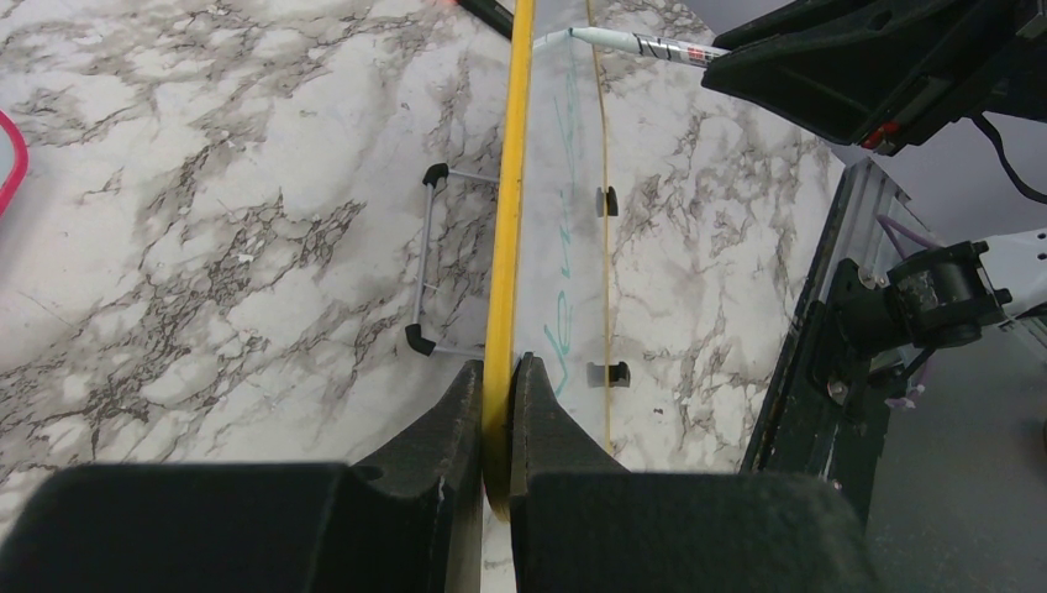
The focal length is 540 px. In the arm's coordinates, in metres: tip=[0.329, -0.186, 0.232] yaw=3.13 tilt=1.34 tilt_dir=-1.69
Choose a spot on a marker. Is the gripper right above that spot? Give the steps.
Marker: at (671, 50)
Going straight down, the gripper lands at: (373, 473)
Gap right in the picture ~ 0.094 m
Gap up in the picture ~ 0.185 m
Picture right, in the arm's axes = (cos(yaw), sin(yaw)) = (cos(3.13), sin(3.13)) = (-1.000, 0.012)
Picture up, in the arm's axes = (-sin(yaw), cos(yaw)) = (-0.012, -1.000)
Move = gap right * picture right + gap up * picture up = 0.094 * (-1.000, 0.012) + 0.185 * (-0.012, -1.000) = (-0.096, -0.184) m
New position = tip + move = (0.329, -0.186) + (-0.096, -0.184) = (0.233, -0.370) m
Length of the move = sqrt((-0.096)**2 + (-0.184)**2) = 0.208 m
Lined up (within 0.02 m)? 0.208 >= 0.02, so no
